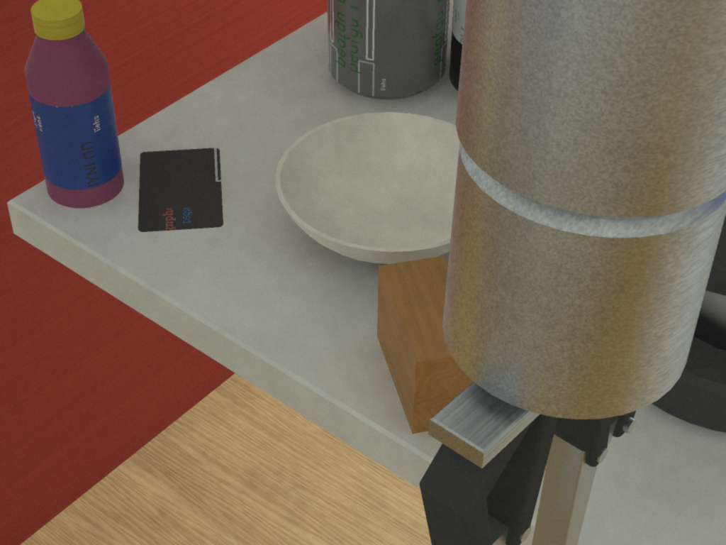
the bowl at x=373, y=185 depth (from camera) ... 84.9 cm
more remote of the block at x=417, y=338 and the point at x=529, y=359 ... The block at x=417, y=338
depth to the bottle at x=72, y=108 ... 78.4 cm
sensor-to-card at x=180, y=190 distance ... 84.8 cm
measured distance the bottle at x=72, y=108 to the point at x=529, y=359 ... 55.7 cm
camera depth of the point at x=429, y=20 ... 89.5 cm
